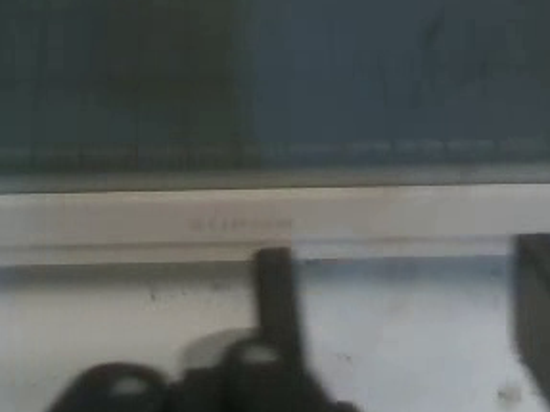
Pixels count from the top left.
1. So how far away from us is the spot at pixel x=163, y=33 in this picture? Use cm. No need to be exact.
About 33cm
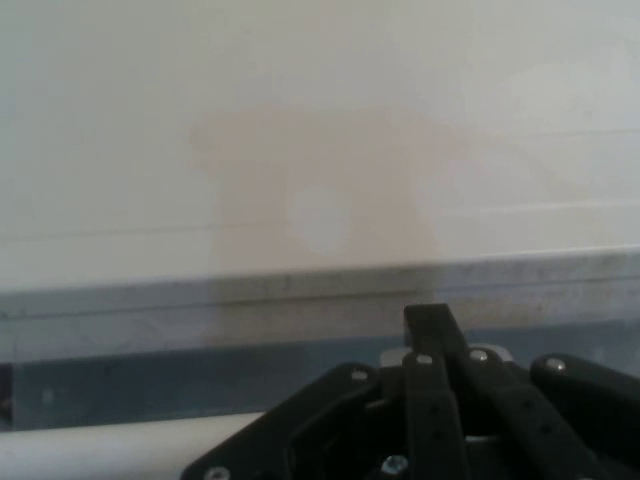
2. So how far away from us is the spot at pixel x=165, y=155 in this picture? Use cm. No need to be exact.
About 23cm
